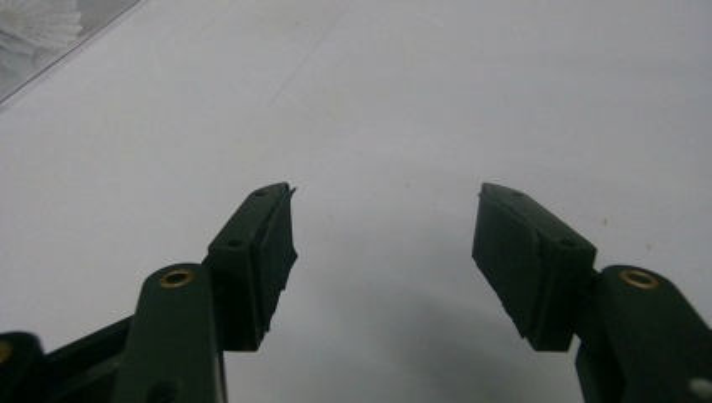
the surface at column 523, row 209 → the surface at column 455, row 239 length: 5.7 centimeters
the surface at column 509, row 340 → the surface at column 234, row 120 length: 18.2 centimeters
the surface at column 492, row 27 → the surface at column 583, row 81 length: 6.9 centimeters
the surface at column 20, row 136 observed depth: 25.7 centimeters
the surface at column 492, row 27 depth value: 21.9 centimeters
the surface at column 455, row 239 distance to camera: 13.9 centimeters
closest to lens, the surface at column 509, row 340 or the surface at column 583, row 81: The surface at column 509, row 340
far object the surface at column 234, row 120 vs the surface at column 523, row 209: The surface at column 234, row 120
